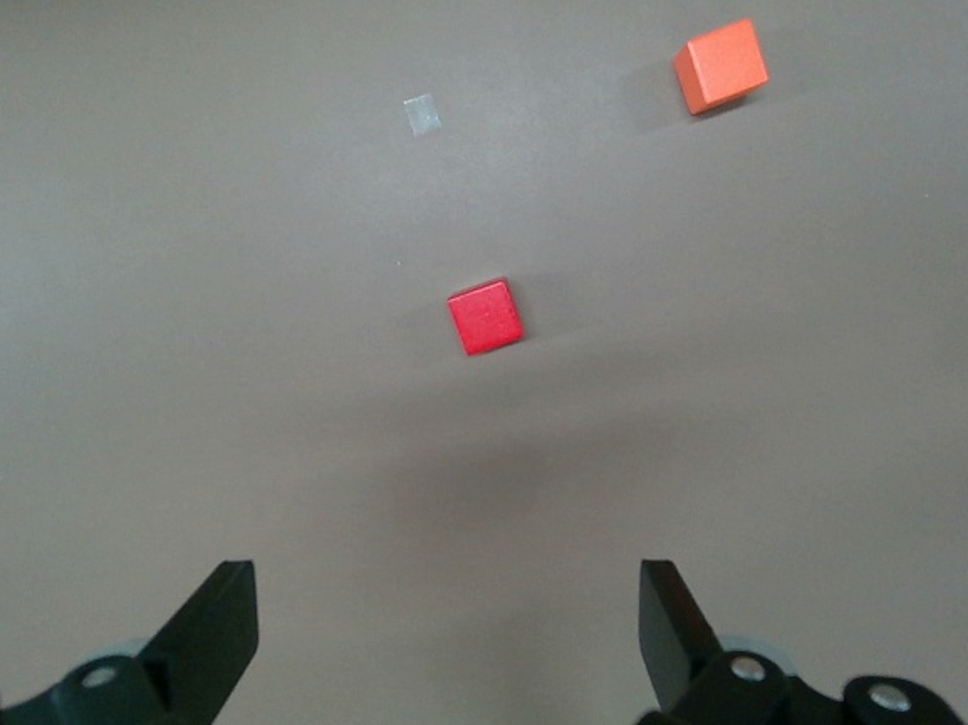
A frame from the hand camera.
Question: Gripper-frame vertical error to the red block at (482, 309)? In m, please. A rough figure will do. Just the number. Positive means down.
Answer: -0.05

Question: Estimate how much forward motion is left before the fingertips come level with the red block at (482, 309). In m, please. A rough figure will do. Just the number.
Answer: 0.36

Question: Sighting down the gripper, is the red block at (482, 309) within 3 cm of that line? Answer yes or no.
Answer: no

